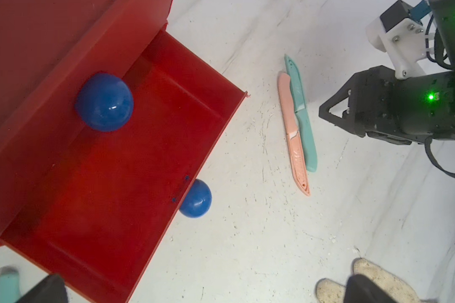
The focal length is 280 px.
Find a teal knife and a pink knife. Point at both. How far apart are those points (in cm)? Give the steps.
Teal knife: at (309, 148), depth ≈ 41.0 cm
Pink knife: at (284, 80), depth ≈ 42.9 cm
Difference across the image ≈ 10.1 cm
Depth difference = 42.9 - 41.0 = 1.9 cm
Total distance = sqrt(difference across the image^2 + depth difference^2) = sqrt(10.1^2 + 1.9^2) = 10.3 cm
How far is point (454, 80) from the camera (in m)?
0.25
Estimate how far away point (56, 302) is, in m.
0.09
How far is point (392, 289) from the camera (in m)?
0.39
